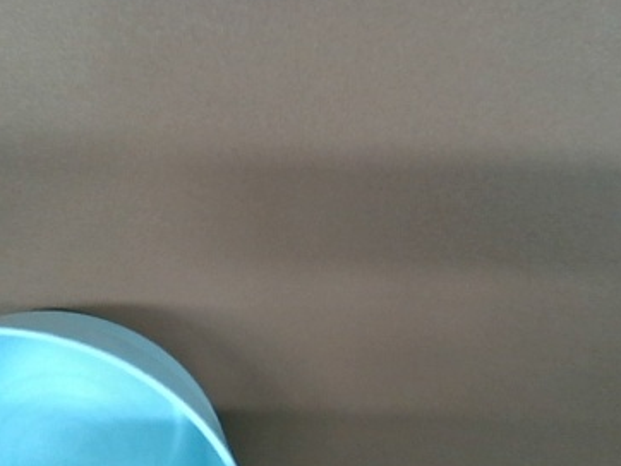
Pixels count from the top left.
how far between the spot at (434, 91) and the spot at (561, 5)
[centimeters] Somewhere around 3.9 cm.
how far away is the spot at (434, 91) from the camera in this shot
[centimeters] Depth: 18.2 cm.
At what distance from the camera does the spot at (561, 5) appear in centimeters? Somewhere near 18.0 cm.
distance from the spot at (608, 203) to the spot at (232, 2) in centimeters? I get 11.7 cm.
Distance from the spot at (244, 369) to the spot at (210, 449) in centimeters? Somewhere around 2.7 cm.
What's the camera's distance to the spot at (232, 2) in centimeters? About 17.4 cm.
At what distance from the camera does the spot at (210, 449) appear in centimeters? 19.5 cm or so.
